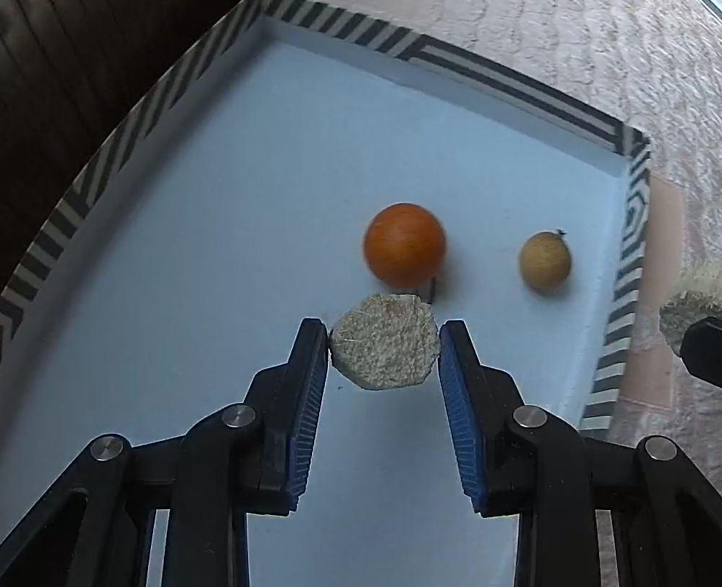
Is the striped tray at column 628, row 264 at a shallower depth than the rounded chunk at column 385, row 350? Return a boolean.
False

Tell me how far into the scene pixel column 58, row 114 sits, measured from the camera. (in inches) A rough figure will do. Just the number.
9

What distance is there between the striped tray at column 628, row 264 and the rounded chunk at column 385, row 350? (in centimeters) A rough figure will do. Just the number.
12

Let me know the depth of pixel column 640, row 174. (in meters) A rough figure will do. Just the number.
0.17

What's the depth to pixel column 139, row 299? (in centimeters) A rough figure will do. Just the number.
18

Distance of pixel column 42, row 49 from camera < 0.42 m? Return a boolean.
True

